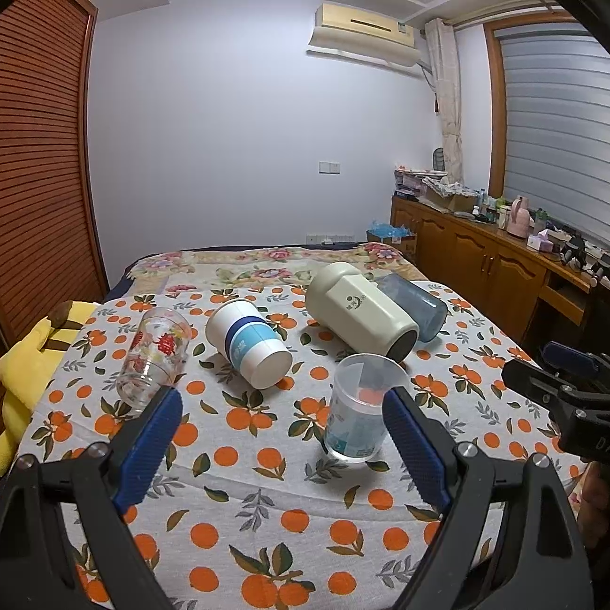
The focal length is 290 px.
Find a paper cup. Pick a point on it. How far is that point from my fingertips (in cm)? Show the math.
Where the fingertips would meet: at (283, 387), depth ≈ 13.1 cm
Paper cup: at (237, 331), depth ≈ 29.0 cm
Ahead = object depth - fingertip depth = 29.0 - 13.1 = 15.9 cm
Right of the fingertips ≈ -4.7 cm
Down from the fingertips ≈ -1.5 cm
Total distance = sqrt(ahead^2 + right^2 + down^2) = sqrt(15.9^2 + (-4.7)^2 + (-1.5)^2) = 16.6 cm
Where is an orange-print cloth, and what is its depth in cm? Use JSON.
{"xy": [247, 515], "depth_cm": 17.4}
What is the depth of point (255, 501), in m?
0.19
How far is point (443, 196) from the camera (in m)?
1.56
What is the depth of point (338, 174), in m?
2.09
